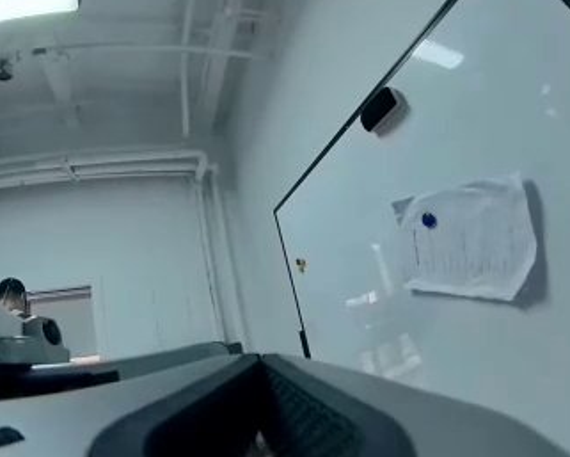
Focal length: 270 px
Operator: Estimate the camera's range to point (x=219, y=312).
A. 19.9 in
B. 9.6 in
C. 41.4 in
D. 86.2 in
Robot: D
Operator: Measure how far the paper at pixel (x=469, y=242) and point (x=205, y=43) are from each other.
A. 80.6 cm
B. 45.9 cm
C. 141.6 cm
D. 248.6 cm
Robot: D
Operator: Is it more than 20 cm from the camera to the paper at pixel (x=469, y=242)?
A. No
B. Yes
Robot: B
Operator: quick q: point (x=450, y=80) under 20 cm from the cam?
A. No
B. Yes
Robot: A
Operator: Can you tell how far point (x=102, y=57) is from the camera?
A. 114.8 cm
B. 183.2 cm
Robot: B
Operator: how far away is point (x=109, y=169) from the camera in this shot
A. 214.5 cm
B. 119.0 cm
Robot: A
